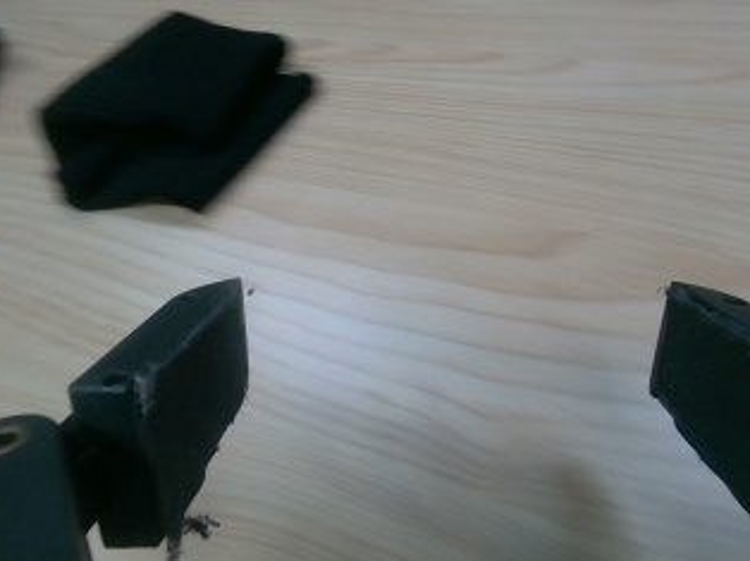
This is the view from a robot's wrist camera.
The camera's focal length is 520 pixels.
- distance camera the fabric located at [158, 125]
A) 11.8 in
B) 7.5 in
- B) 7.5 in
- gripper aperture needed for the fabric located at [158, 125]?
A) 4.1 in
B) 7.0 in
- A) 4.1 in
